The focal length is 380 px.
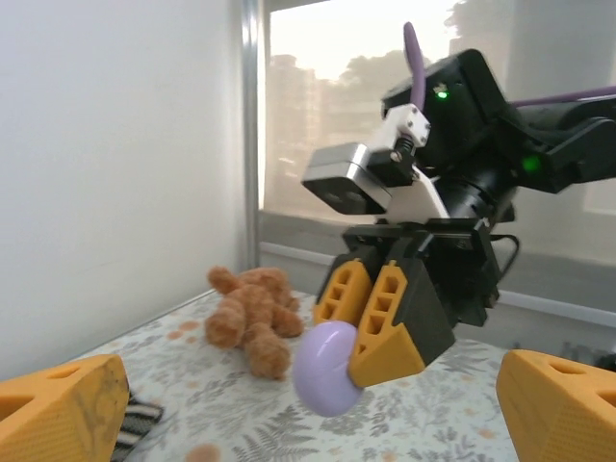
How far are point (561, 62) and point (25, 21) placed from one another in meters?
0.864

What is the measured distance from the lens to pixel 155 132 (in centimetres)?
77.2

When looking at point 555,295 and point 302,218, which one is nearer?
point 555,295

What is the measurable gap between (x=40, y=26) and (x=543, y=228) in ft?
3.057

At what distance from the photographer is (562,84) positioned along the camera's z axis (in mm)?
654

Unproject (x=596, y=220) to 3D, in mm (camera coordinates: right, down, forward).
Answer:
(531, -19, 681)

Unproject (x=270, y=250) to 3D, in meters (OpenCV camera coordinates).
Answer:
(-0.094, 0.056, 1.086)

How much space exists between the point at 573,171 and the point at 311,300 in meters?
0.673

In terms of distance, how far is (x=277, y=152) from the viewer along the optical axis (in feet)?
3.294

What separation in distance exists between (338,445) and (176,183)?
616 millimetres

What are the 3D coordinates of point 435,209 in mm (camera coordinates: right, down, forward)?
(79, -13, 228)

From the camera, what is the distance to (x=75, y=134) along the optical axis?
2.110 feet

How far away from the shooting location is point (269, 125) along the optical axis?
995mm

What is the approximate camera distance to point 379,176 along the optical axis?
0.683ft

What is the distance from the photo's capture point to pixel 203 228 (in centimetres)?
92.8

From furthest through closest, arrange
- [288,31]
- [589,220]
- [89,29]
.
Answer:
[288,31], [589,220], [89,29]

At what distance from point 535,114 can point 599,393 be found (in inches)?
11.02

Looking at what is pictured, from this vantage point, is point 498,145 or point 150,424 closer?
point 498,145

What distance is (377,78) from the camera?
0.823 meters

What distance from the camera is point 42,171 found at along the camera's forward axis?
610 millimetres

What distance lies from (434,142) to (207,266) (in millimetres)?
791

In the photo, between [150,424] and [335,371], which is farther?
[150,424]

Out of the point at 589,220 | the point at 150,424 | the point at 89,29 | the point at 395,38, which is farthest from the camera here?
the point at 395,38
